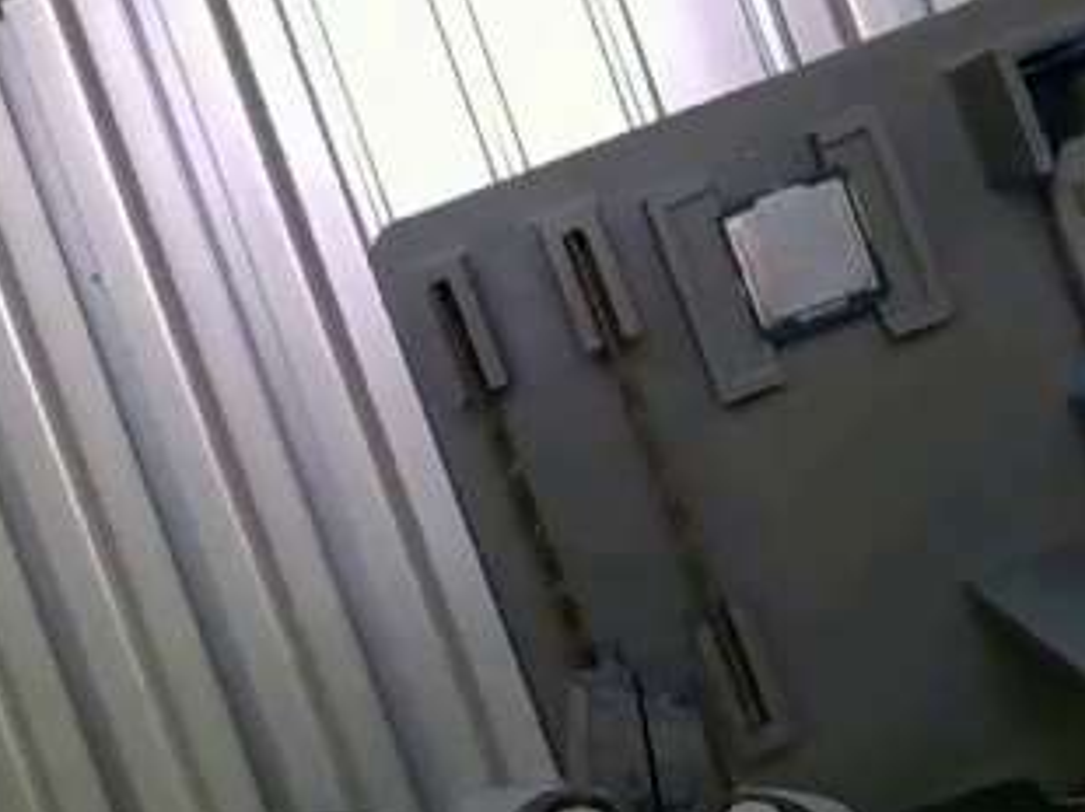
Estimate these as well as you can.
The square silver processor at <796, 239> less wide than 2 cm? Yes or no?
No
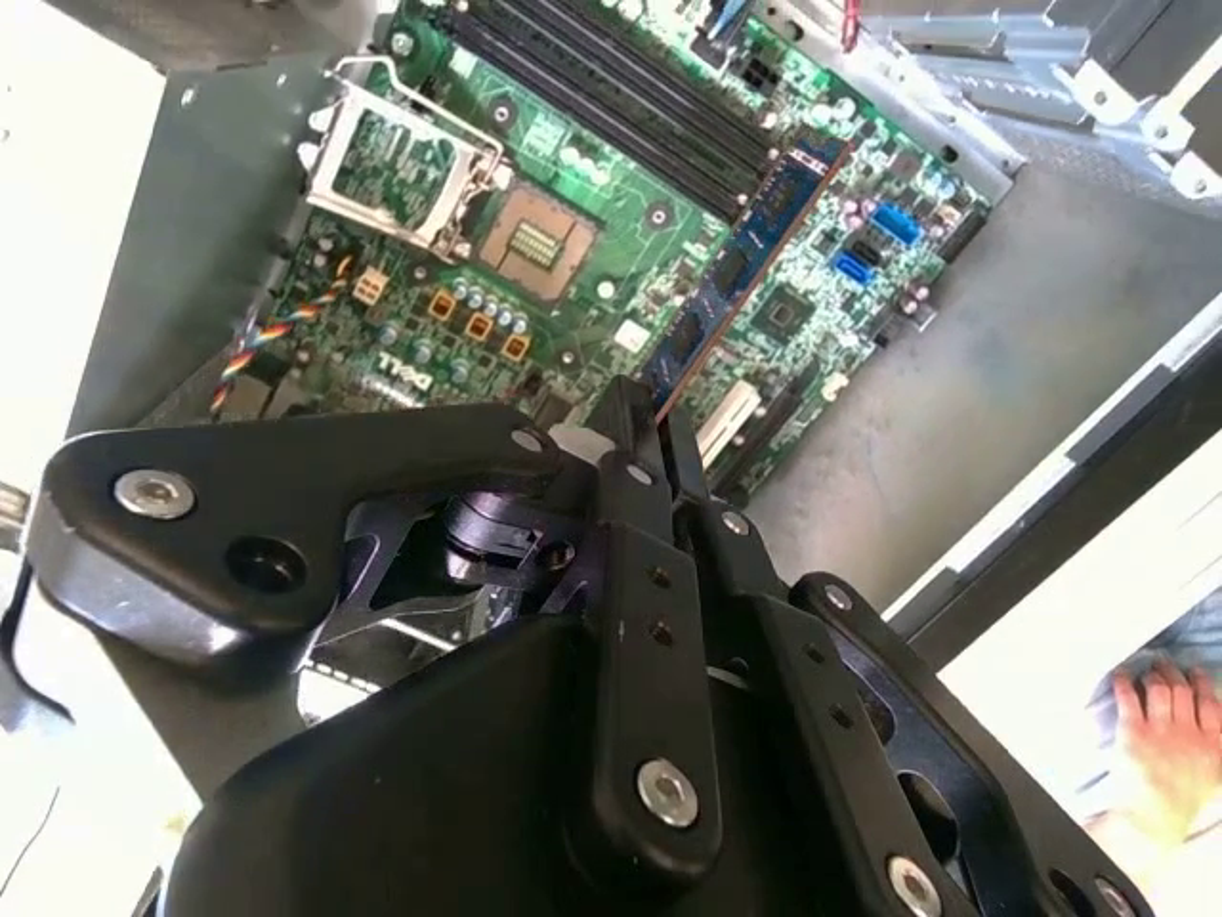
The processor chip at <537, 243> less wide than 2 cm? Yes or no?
No
